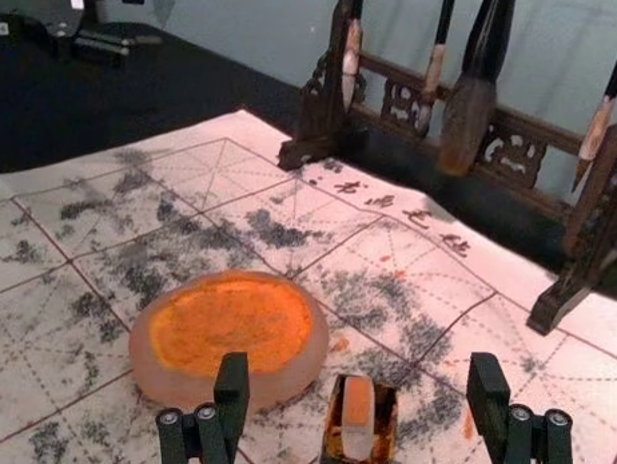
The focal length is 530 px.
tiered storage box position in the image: No tiered storage box in view.
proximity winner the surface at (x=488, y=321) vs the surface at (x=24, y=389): The surface at (x=24, y=389).
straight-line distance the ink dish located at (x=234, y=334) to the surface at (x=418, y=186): 9.3 inches.
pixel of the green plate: Green plate not visible.
